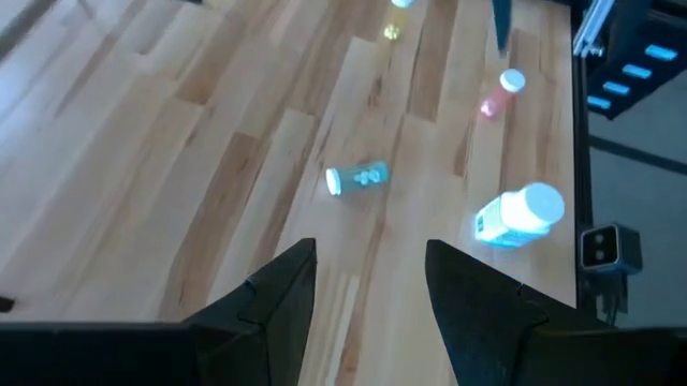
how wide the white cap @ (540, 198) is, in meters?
I'd say 0.039 m.
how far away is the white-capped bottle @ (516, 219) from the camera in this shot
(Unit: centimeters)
Around 31.8 cm.
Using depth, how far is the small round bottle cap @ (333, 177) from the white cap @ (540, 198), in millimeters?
They're about 196 mm apart.
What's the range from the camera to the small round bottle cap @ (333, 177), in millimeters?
I'd estimate 364 mm.
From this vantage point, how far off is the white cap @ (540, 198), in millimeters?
Depth: 308 mm.
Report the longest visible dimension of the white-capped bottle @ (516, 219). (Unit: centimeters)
I'd say 9.4 cm.
